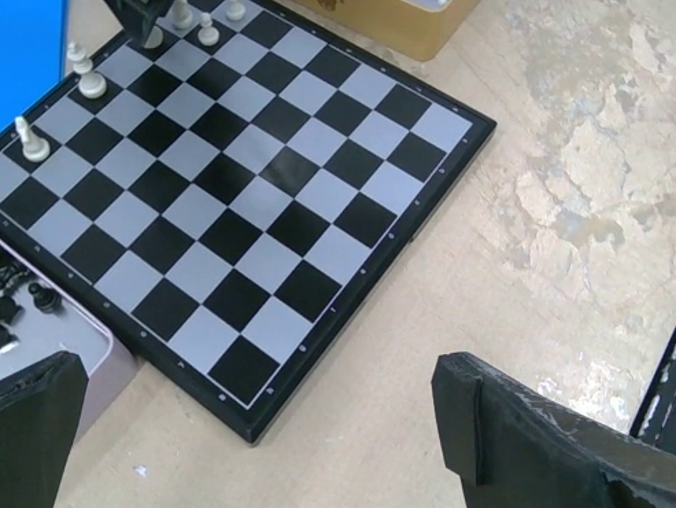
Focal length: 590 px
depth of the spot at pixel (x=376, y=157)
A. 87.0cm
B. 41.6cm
B
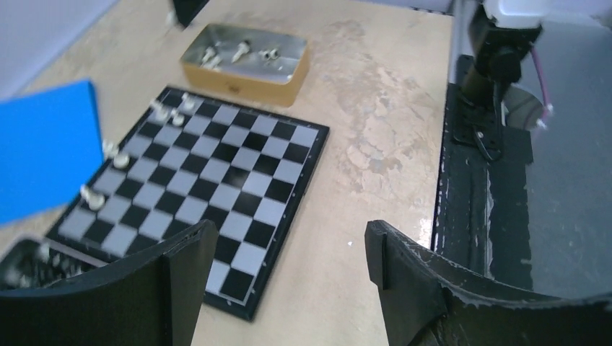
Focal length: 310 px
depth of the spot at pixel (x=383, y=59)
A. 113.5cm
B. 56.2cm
B
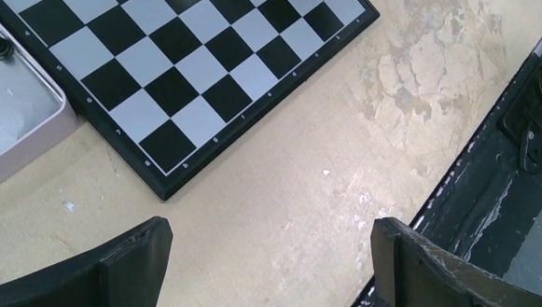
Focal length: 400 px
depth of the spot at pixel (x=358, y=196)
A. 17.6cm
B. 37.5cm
B
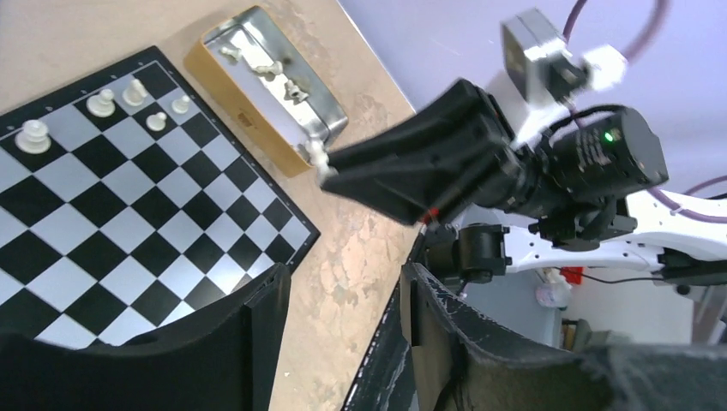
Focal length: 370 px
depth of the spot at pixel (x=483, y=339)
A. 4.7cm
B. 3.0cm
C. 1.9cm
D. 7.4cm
D
